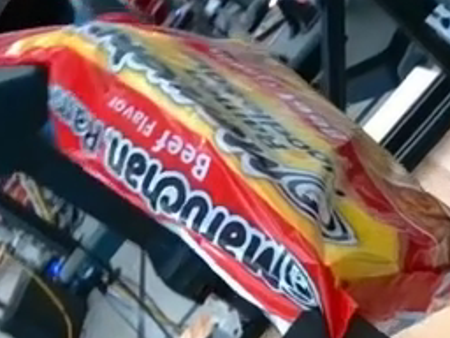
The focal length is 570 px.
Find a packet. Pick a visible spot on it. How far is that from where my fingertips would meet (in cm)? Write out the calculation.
Where the fingertips would meet: pixel (323, 332), depth ~ 11.0 cm
Packet: pixel (188, 120), depth ~ 12.8 cm
Ahead = object depth - fingertip depth = 12.8 - 11.0 = 1.8 cm
Right of the fingertips ~ -2.8 cm
Down from the fingertips ~ -4.4 cm
Straight-line distance = sqrt(ahead**2 + right**2 + down**2) = sqrt(1.8**2 + (-2.8)**2 + (-4.4)**2) = 5.5 cm
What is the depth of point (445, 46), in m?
0.604
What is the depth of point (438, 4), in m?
0.589
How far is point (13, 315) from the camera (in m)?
4.815
